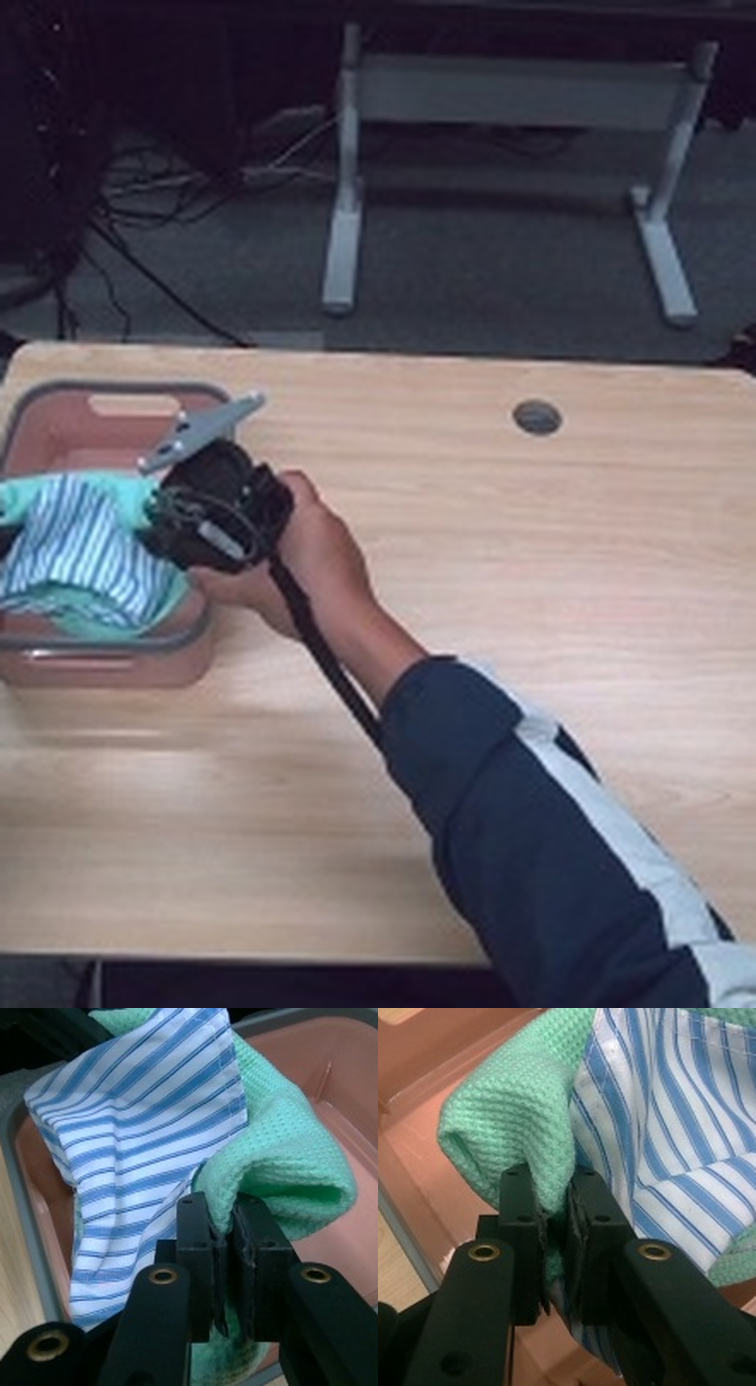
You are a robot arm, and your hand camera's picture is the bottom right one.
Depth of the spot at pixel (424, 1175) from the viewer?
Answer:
Approximately 24.9cm.
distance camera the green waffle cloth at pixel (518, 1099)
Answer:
Approximately 9.9cm.
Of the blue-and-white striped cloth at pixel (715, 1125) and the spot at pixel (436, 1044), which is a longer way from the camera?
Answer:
The spot at pixel (436, 1044).
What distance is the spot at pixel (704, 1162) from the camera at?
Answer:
Approximately 11.1cm.
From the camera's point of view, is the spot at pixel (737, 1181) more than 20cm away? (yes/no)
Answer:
No.
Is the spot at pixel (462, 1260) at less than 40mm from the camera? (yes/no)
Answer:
No.
